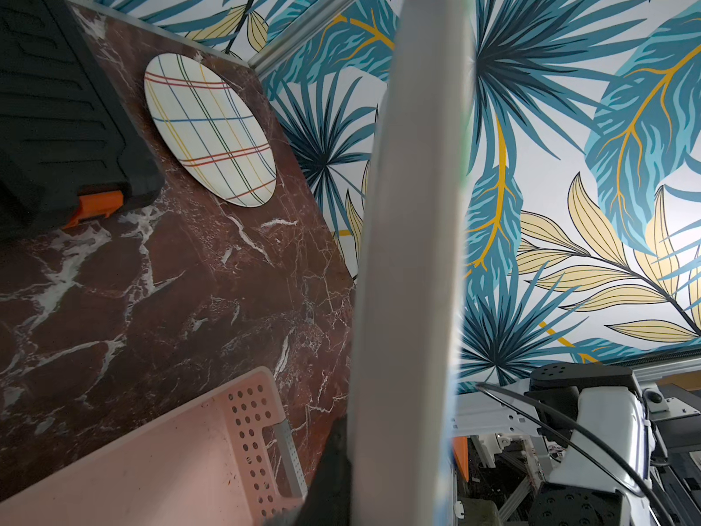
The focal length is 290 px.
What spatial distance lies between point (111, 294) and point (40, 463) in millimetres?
139

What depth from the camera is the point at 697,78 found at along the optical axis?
512mm

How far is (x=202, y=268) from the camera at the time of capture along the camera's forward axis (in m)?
0.418

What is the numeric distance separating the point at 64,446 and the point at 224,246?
0.900ft

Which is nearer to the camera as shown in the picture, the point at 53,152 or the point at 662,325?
the point at 53,152

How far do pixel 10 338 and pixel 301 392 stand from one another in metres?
0.357

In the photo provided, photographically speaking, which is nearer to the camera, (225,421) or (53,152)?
(53,152)

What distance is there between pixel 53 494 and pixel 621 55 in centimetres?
95.9

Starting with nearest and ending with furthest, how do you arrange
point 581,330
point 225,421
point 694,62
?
point 225,421 → point 694,62 → point 581,330

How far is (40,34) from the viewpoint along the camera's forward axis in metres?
0.260

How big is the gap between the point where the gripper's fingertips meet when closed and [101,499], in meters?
0.301

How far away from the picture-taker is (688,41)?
1.646 ft

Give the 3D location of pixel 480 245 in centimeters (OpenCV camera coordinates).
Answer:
(32.8, -4.2, 72.9)

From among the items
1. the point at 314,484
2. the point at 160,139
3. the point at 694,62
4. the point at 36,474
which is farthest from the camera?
the point at 694,62

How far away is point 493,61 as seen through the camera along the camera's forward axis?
0.604 metres

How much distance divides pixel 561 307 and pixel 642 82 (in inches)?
18.12

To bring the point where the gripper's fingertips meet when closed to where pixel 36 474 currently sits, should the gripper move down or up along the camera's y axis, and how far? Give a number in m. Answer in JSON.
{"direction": "down", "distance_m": 0.101}

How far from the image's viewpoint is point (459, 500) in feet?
0.210

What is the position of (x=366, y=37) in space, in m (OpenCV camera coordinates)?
(0.036, -0.482, 0.669)

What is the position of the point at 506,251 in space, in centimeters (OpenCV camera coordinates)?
(38.5, -2.6, 71.5)

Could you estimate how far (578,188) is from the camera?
2.050 feet

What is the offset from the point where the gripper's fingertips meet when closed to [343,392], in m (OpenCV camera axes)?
(-0.017, 0.200, 0.513)

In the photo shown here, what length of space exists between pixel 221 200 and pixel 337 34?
0.482 m

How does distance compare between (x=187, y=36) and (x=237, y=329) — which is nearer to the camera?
(x=237, y=329)

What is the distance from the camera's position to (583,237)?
0.651 m

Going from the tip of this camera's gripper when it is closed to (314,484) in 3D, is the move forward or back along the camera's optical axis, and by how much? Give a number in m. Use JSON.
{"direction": "back", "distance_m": 0.024}

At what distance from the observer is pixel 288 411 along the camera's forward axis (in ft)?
1.543
